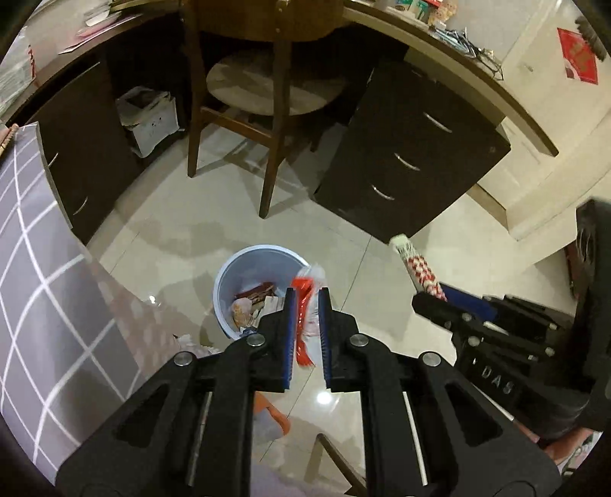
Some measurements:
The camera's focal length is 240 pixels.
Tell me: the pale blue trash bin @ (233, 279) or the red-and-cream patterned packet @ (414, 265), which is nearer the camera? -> the red-and-cream patterned packet
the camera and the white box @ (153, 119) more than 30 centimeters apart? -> yes
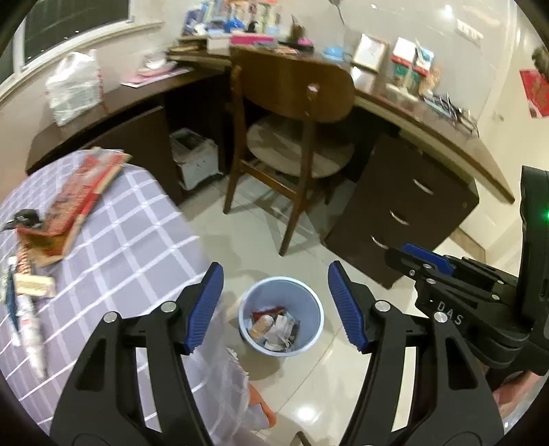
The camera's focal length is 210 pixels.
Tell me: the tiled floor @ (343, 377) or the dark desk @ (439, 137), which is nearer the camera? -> the dark desk
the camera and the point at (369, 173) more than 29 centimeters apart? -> yes
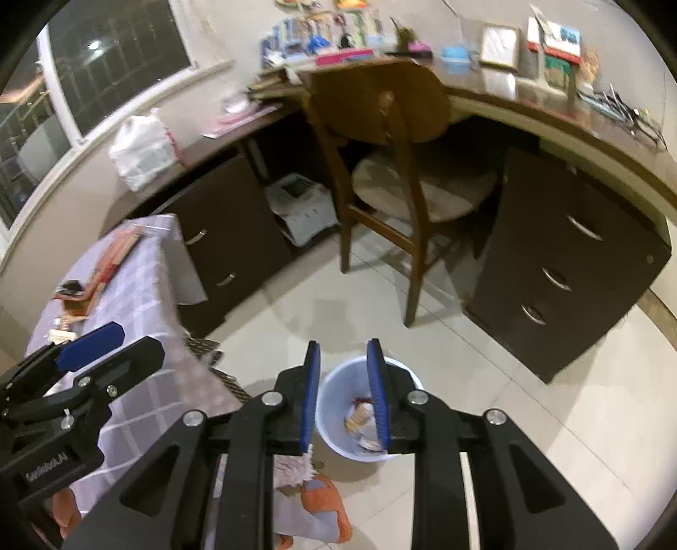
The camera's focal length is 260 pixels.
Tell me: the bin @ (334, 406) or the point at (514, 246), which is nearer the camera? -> the point at (514, 246)
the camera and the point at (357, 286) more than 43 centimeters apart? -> yes
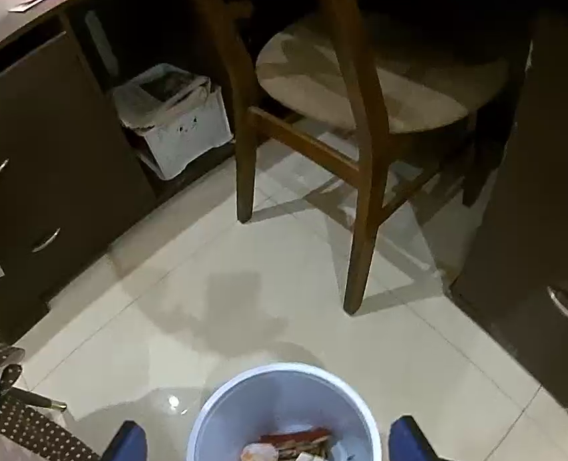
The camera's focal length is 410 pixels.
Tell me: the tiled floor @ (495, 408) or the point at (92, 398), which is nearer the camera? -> the tiled floor @ (495, 408)
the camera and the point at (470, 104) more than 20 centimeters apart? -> yes
